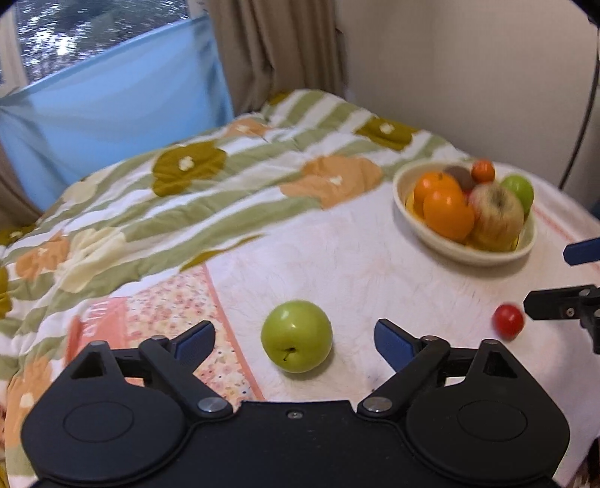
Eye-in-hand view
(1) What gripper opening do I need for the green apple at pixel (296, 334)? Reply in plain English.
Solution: Somewhere near 5.2 cm.
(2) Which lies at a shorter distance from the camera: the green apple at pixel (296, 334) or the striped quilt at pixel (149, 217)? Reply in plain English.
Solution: The closer one is the green apple.
